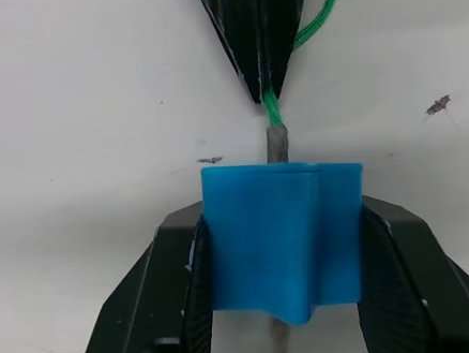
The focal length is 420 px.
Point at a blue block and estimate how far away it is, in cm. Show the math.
Pixel: (283, 221)
Edges: (281, 164), (281, 319)
Span in the image = 319 - 164 = 155 px
Physical span ≈ 2.9 cm
Depth = focal length * physical span / span in the image = 420 * 2.9 / 155 = 7.9 cm
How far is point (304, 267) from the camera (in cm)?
7.8
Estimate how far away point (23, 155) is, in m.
0.10
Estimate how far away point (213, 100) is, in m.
0.10
